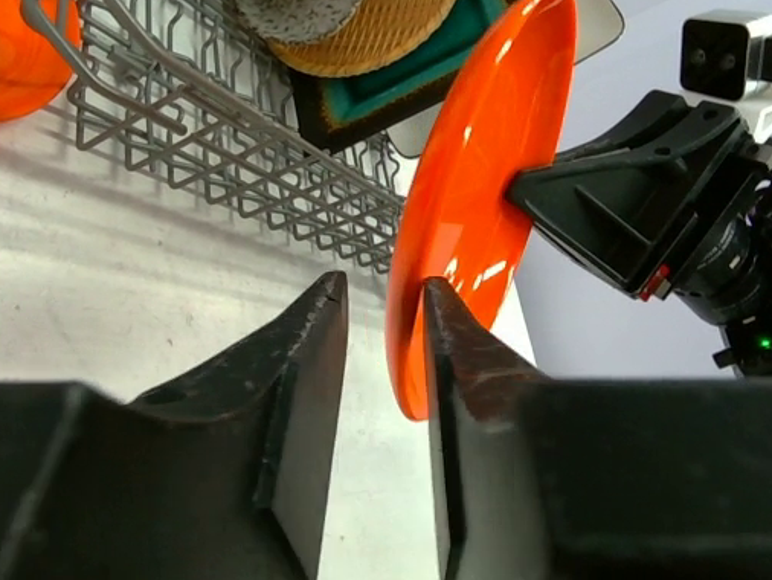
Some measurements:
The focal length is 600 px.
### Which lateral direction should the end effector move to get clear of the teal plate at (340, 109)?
right

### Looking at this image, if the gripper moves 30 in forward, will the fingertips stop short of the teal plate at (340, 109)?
No.

